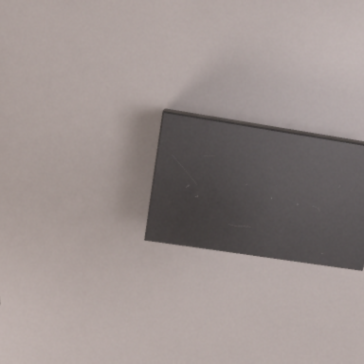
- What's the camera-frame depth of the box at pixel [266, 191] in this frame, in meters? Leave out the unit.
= 0.153
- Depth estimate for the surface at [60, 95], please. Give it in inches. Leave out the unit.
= 6.7
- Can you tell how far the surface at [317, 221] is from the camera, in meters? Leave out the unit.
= 0.157
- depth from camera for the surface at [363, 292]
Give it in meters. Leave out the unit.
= 0.199
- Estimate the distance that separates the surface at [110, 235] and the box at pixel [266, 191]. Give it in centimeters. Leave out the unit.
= 9.0
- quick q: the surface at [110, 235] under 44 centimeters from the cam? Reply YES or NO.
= YES
